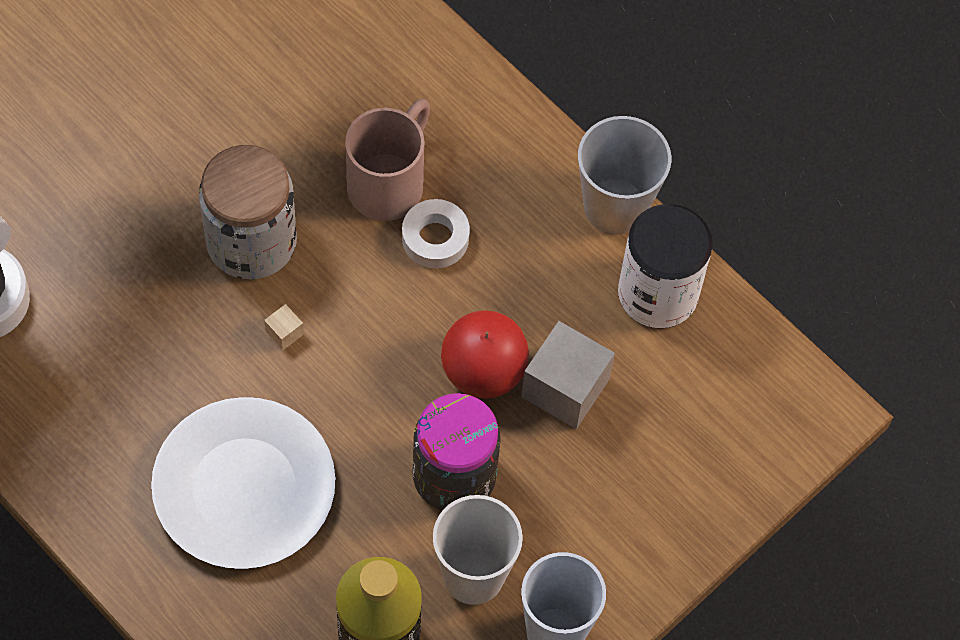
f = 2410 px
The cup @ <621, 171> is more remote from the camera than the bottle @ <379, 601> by 31 cm.
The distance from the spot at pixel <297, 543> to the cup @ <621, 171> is 47 cm.
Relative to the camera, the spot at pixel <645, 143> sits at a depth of 219 cm.
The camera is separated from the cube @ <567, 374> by 211 cm.
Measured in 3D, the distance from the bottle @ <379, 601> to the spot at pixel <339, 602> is 4 cm.
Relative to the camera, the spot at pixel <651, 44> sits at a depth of 304 cm.
